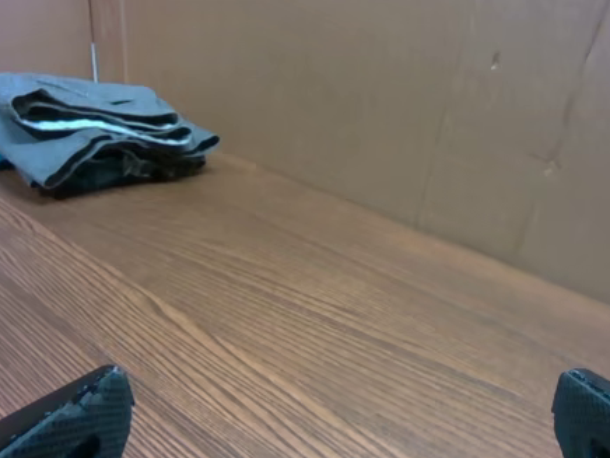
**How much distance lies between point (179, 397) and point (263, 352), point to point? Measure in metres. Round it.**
Estimated: 0.08 m.

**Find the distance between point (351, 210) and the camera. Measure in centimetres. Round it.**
It's roughly 69 cm from the lens.

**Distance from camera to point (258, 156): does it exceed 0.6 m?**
yes

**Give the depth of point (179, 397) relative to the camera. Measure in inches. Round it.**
Approximately 13 in.

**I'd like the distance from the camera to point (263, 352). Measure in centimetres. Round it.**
Somewhere near 38 cm.

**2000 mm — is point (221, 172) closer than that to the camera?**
yes

